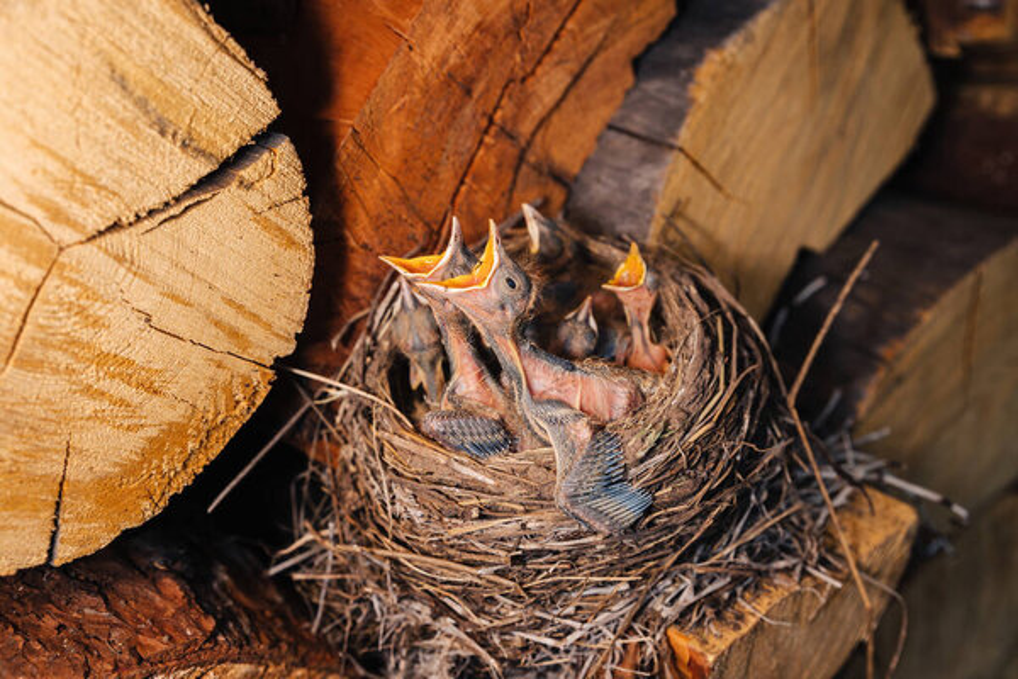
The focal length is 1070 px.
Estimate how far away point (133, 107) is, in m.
0.246
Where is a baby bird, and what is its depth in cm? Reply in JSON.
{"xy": [550, 415], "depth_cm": 30.9}
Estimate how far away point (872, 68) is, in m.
0.426
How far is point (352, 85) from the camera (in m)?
0.306
